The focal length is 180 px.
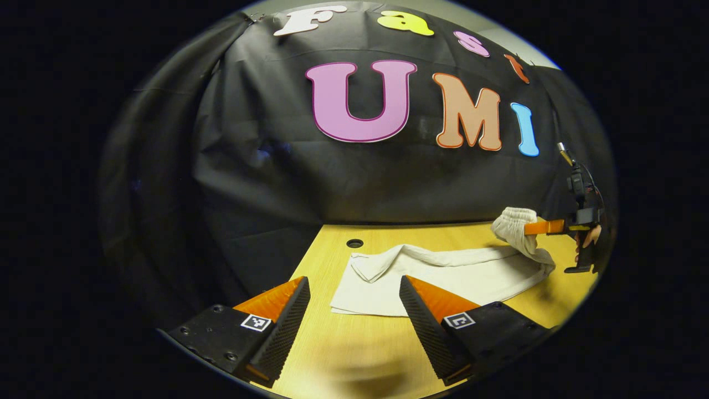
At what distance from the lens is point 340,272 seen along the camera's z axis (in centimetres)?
39.1

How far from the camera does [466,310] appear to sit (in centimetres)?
7.3

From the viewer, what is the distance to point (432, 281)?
32.4 centimetres

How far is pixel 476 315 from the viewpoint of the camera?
5.9 centimetres

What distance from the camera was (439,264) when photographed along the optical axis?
0.365 metres

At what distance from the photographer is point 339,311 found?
0.269 m

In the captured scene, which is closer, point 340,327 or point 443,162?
point 340,327

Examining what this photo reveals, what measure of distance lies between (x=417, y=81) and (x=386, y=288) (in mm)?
633

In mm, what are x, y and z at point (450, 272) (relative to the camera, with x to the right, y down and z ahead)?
(224, 186, 343)

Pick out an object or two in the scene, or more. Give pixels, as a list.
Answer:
- wooden table (343, 343)
- waist (512, 221)

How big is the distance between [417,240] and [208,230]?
28.90 inches

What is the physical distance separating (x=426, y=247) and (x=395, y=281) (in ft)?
0.653

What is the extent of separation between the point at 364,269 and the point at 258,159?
47.2cm

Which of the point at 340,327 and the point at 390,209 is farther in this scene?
the point at 390,209

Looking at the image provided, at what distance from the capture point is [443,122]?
1.481ft

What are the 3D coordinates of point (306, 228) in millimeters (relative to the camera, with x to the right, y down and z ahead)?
(-177, 105, 624)

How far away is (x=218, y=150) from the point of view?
1.384ft

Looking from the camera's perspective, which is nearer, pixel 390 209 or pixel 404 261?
pixel 404 261
